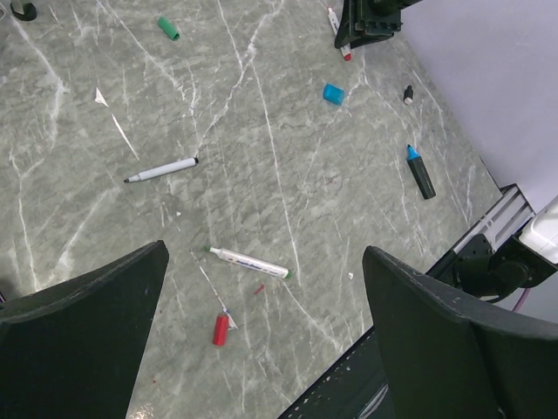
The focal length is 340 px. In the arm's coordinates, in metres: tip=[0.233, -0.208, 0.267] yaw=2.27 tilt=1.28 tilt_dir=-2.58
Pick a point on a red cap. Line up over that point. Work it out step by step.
Red cap: at (221, 329)
Where the gripper would land: (171, 303)
Offset right in the picture ≈ 0.055 m
Offset up in the picture ≈ -0.025 m
Picture right, in the arm's axes = (cos(yaw), sin(yaw)) = (cos(2.27), sin(2.27)) = (-0.644, 0.765)
Picture up, in the arm's axes = (-sin(yaw), cos(yaw)) = (-0.765, -0.644)
Move = offset right × picture right + offset up × picture up = 0.055 × (-0.644, 0.765) + (-0.025) × (-0.765, -0.644) = (-0.016, 0.058) m
Goal = tip + move = (0.233, -0.208) + (-0.016, 0.058) = (0.217, -0.150) m
Length of the move = √((-0.016)² + 0.058²) = 0.060 m
Lined up already (within 0.02 m)? 0.060 ≥ 0.02, so no
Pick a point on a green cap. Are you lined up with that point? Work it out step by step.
Green cap: at (168, 28)
Where the gripper would land: (171, 303)
Offset right in the picture ≈ -0.051 m
Offset up in the picture ≈ 0.350 m
Picture right, in the arm's axes = (cos(yaw), sin(yaw)) = (cos(2.27), sin(2.27)) = (-0.644, 0.765)
Picture up, in the arm's axes = (-sin(yaw), cos(yaw)) = (-0.765, -0.644)
Move = offset right × picture right + offset up × picture up = -0.051 × (-0.644, 0.765) + 0.350 × (-0.765, -0.644) = (-0.235, -0.264) m
Goal = tip + move = (0.233, -0.208) + (-0.235, -0.264) = (-0.002, -0.472) m
Length of the move = √((-0.235)² + (-0.264)²) = 0.353 m
Lined up (within 0.02 m)? 0.353 ≥ 0.02, so no
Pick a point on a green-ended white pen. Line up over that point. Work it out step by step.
Green-ended white pen: at (248, 262)
Where the gripper would land: (171, 303)
Offset right in the picture ≈ 0.081 m
Offset up in the picture ≈ 0.051 m
Picture right, in the arm's axes = (cos(yaw), sin(yaw)) = (cos(2.27), sin(2.27)) = (-0.644, 0.765)
Picture up, in the arm's axes = (-sin(yaw), cos(yaw)) = (-0.765, -0.644)
Move = offset right × picture right + offset up × picture up = 0.081 × (-0.644, 0.765) + 0.051 × (-0.765, -0.644) = (-0.091, 0.029) m
Goal = tip + move = (0.233, -0.208) + (-0.091, 0.029) = (0.142, -0.179) m
Length of the move = √((-0.091)² + 0.029²) = 0.096 m
Lined up already (within 0.02 m)? 0.096 ≥ 0.02, so no
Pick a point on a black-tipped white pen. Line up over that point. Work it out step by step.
Black-tipped white pen: at (162, 169)
Where the gripper would land: (171, 303)
Offset right in the picture ≈ -0.030 m
Offset up in the picture ≈ 0.148 m
Picture right, in the arm's axes = (cos(yaw), sin(yaw)) = (cos(2.27), sin(2.27)) = (-0.644, 0.765)
Picture up, in the arm's axes = (-sin(yaw), cos(yaw)) = (-0.765, -0.644)
Move = offset right × picture right + offset up × picture up = -0.030 × (-0.644, 0.765) + 0.148 × (-0.765, -0.644) = (-0.094, -0.118) m
Goal = tip + move = (0.233, -0.208) + (-0.094, -0.118) = (0.139, -0.326) m
Length of the move = √((-0.094)² + (-0.118)²) = 0.151 m
Lined up already (within 0.02 m)? 0.151 ≥ 0.02, so no
